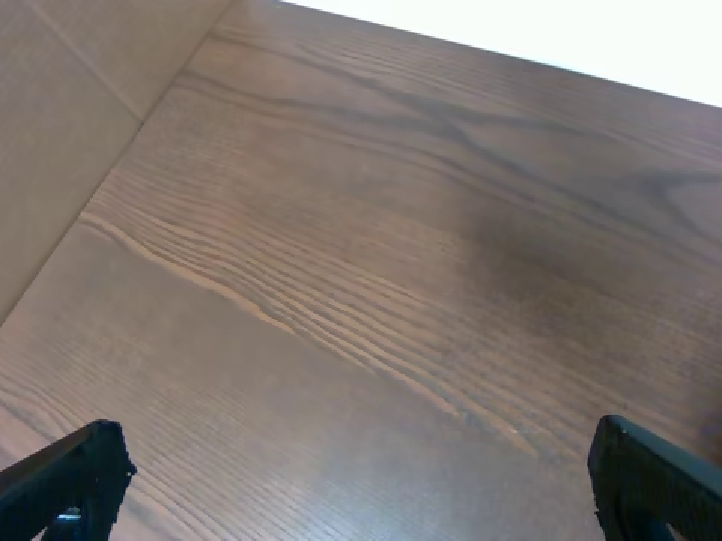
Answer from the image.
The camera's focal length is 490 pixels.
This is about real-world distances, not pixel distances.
dist the spot at <15, 439> to the spot at <75, 436>? Use a full sentence. A straight line from the spot at <15, 439> to the spot at <75, 436> would be 475 millimetres long.
Less than 500 millimetres from the camera: is that where the spot at <420, 516> is? Write 1 for yes and 0 for no. 1
How far off is the spot at <420, 516> from the spot at <17, 365>? Use a full sentence. A straight line from the spot at <17, 365> to the spot at <420, 516> would be 414 millimetres long.
need distance the spot at <280, 326> to the spot at <245, 256>
Use a full sentence. The spot at <280, 326> and the spot at <245, 256> are 82 millimetres apart.
Judge whether the spot at <15, 439> lies more than 290 millimetres away from the camera. Write 1 for yes and 0 for no. 1
